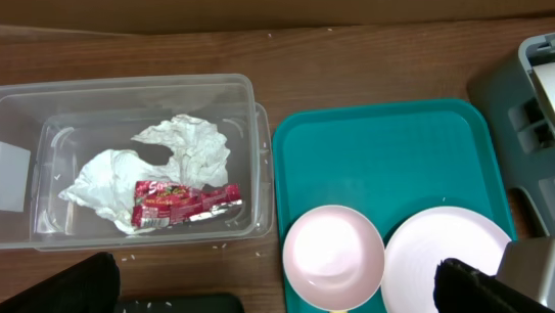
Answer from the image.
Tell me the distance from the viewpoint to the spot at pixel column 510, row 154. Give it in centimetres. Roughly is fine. The distance between the lens and the spot at pixel column 510, row 154 is 44 cm.
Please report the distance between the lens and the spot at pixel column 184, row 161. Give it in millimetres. The camera sees the spot at pixel column 184, row 161 at a depth of 448 mm.
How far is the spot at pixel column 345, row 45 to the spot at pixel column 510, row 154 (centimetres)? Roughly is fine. The 3D distance between the spot at pixel column 345, row 45 and the spot at pixel column 510, row 154 comes to 28 cm.
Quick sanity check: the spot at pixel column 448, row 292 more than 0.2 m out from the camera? no
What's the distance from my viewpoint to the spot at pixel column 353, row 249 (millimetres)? The depth of the spot at pixel column 353, row 249 is 420 mm.
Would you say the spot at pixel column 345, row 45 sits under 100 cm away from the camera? yes
